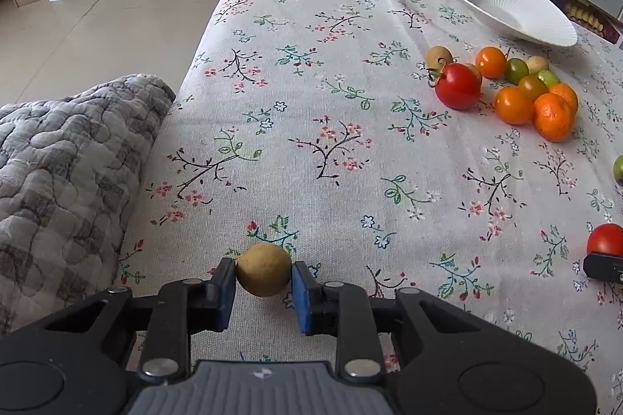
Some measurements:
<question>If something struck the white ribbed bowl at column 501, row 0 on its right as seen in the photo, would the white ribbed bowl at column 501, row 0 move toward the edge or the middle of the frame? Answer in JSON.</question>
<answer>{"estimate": "the middle"}</answer>
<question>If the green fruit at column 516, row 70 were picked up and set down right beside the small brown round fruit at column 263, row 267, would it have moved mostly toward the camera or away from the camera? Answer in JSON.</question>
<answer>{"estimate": "toward the camera"}</answer>
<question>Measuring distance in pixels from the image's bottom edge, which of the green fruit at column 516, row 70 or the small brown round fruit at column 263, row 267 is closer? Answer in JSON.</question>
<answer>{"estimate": "the small brown round fruit"}</answer>
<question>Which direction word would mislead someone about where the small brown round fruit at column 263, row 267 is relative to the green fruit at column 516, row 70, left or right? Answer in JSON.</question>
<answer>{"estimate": "right"}</answer>
